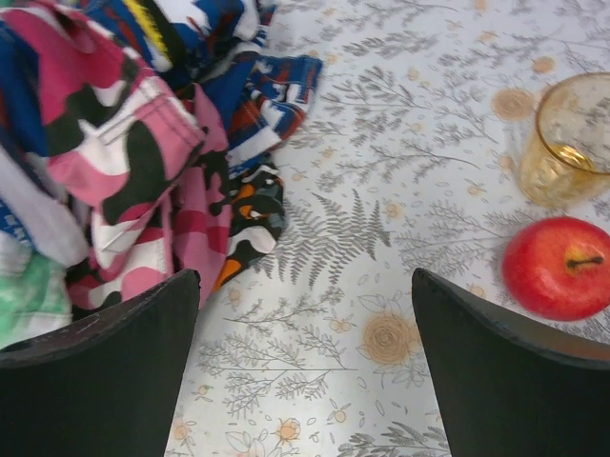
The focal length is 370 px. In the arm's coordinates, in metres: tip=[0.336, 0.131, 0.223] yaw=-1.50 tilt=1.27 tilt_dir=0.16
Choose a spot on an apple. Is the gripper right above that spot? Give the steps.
Apple: pixel (558, 268)
Spot straight below the gripper: (365, 337)
Gap right in the picture ~ 0.143 m
Gap up in the picture ~ 0.035 m
Picture right, in the arm's axes = (cos(yaw), sin(yaw)) = (cos(-1.50), sin(-1.50)) = (0.071, -0.997)
Picture up, in the arm's axes = (-sin(yaw), cos(yaw)) = (0.997, 0.071)
Move = gap right * picture right + gap up * picture up = 0.143 * (0.071, -0.997) + 0.035 * (0.997, 0.071) = (0.045, -0.140) m
New position = tip + move = (0.336, 0.131) + (0.045, -0.140) = (0.381, -0.009) m
Length of the move = sqrt(0.045**2 + (-0.140)**2) = 0.147 m
Lined up (within 0.02 m)? 0.147 >= 0.02, so no
